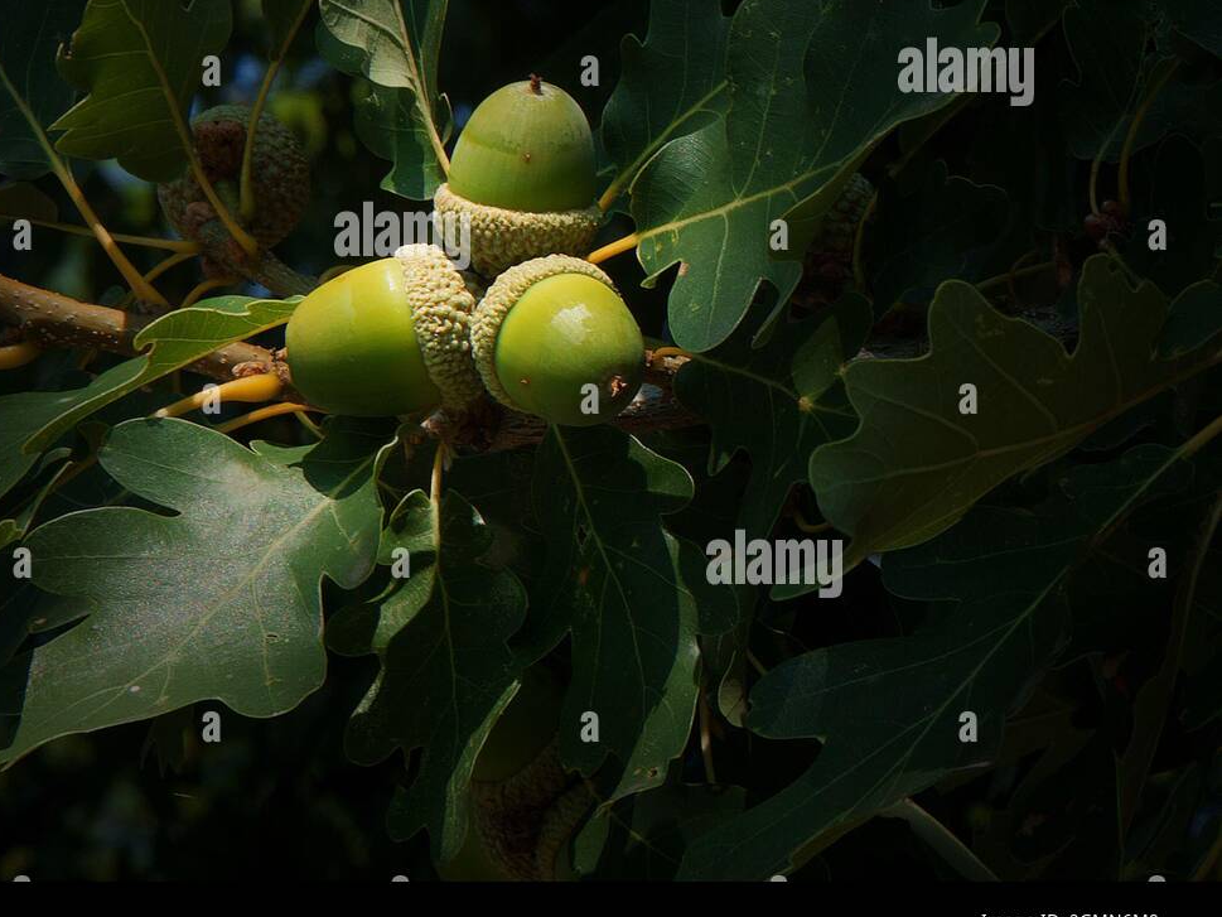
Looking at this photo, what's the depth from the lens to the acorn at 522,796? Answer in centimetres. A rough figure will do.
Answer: 37
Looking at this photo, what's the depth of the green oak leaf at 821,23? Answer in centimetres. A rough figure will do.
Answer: 32
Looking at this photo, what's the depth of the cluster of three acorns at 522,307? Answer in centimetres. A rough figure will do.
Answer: 32
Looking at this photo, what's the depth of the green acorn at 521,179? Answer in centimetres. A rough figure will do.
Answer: 33
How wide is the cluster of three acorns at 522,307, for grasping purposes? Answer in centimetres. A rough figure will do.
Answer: 4
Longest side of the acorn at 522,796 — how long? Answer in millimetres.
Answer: 30
